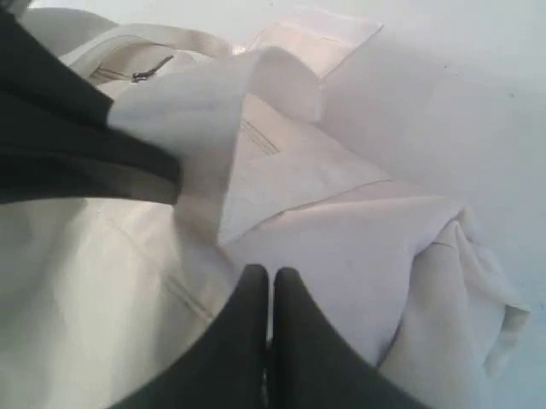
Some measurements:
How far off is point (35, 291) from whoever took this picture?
Maybe 11.7 inches.
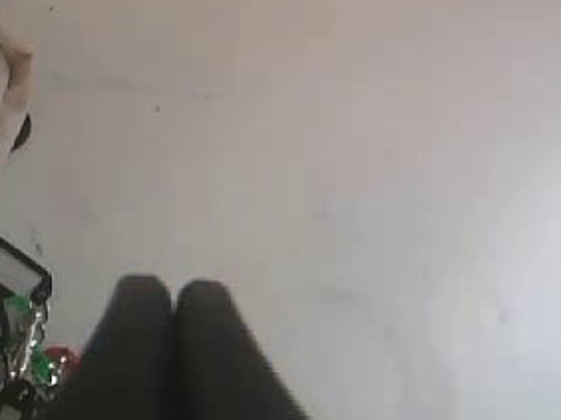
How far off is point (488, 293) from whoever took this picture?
Maybe 21.3 inches.
